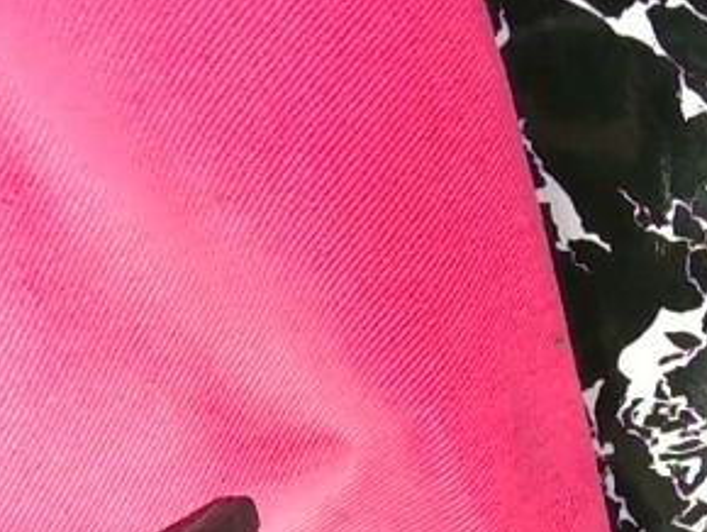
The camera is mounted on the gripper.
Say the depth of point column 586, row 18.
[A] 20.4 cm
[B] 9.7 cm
[A] 20.4 cm
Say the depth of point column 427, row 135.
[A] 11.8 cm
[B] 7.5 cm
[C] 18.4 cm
[C] 18.4 cm
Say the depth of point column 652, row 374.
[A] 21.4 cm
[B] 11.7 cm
[A] 21.4 cm
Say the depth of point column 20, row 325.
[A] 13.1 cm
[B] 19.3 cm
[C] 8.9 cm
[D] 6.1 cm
[B] 19.3 cm
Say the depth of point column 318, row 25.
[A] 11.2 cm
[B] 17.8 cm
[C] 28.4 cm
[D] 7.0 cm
[B] 17.8 cm
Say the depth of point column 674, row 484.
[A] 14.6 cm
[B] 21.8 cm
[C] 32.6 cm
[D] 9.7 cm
[B] 21.8 cm
